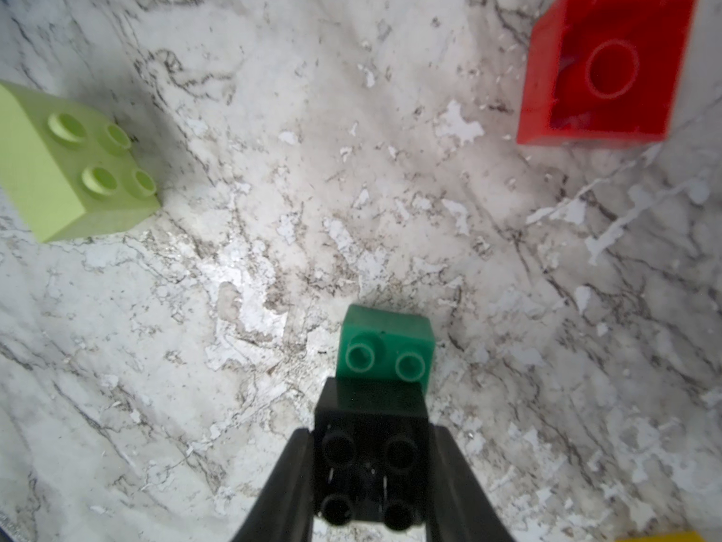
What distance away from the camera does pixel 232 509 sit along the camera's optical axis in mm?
148

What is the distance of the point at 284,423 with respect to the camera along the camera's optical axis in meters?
0.136

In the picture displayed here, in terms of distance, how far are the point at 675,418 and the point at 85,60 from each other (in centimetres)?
25.0

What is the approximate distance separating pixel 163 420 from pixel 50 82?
131 mm

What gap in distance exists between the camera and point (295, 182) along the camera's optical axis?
11.5 centimetres

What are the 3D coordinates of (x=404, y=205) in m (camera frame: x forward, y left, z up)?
(0.113, -0.016, 0.022)

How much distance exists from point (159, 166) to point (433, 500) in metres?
0.132

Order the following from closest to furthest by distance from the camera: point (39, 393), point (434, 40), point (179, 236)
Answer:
1. point (434, 40)
2. point (179, 236)
3. point (39, 393)

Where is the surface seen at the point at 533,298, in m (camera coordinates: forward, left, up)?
(0.116, -0.063, -0.009)

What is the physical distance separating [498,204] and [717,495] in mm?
142

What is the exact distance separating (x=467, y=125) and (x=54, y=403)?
0.678ft

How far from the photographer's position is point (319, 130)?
11.1cm

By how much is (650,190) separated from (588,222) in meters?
0.021

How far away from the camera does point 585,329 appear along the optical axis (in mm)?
117

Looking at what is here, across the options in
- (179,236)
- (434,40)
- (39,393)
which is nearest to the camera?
(434,40)

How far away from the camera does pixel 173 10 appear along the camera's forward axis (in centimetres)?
10.6

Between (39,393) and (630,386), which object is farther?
(39,393)

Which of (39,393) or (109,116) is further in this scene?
(39,393)

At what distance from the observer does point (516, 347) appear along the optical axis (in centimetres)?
12.1

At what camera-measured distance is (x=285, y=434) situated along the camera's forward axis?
0.451 feet

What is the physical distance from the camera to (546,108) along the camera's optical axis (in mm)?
84

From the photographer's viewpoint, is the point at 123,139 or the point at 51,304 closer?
the point at 123,139

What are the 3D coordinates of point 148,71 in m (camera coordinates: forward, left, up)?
(0.111, 0.075, 0.066)
